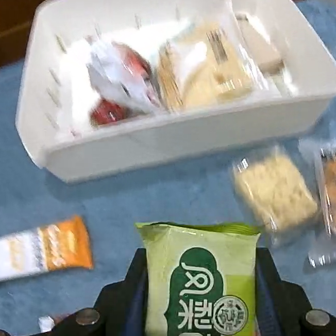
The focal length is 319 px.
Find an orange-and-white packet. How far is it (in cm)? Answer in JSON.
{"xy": [37, 249], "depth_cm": 27.7}
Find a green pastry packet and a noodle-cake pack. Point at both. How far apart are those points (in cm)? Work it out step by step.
Green pastry packet: pixel (200, 309), depth ≈ 9.5 cm
Noodle-cake pack: pixel (274, 194), depth ≈ 28.7 cm
Gap across the image ≈ 7.6 cm
Depth gap = 28.7 − 9.5 = 19.2 cm
Total distance = √(gap across the image² + depth gap²) = √(7.6² + 19.2²) = 20.6 cm
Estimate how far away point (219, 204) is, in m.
0.31
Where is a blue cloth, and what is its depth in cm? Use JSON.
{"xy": [148, 199], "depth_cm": 31.8}
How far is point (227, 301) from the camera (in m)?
0.10
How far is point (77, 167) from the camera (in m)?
0.30
